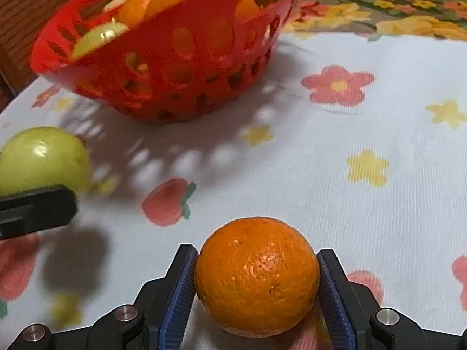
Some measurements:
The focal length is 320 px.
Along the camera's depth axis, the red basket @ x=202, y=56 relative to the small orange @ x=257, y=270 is farther.
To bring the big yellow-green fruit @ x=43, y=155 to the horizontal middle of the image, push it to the right.
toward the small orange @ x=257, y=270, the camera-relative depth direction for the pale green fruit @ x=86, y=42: closer
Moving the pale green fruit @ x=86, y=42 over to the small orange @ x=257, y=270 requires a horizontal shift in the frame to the right.
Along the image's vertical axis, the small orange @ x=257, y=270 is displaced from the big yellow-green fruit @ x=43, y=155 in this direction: down.
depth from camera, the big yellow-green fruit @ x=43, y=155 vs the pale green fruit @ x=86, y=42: closer
